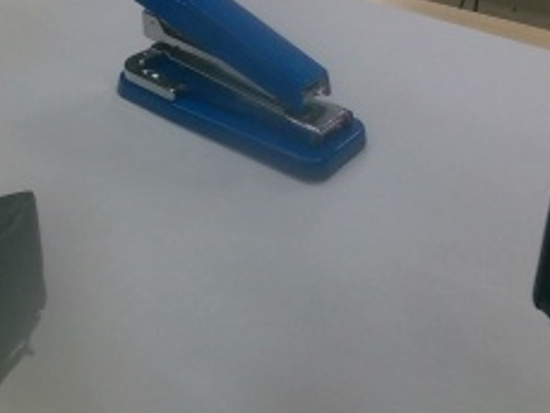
Question: Not the length, the width: how wide is the blue stapler located at (x=222, y=78)?
Answer: 5.7cm

Question: How far does the camera sit from the blue stapler located at (x=222, y=78)?
Answer: 25.5cm

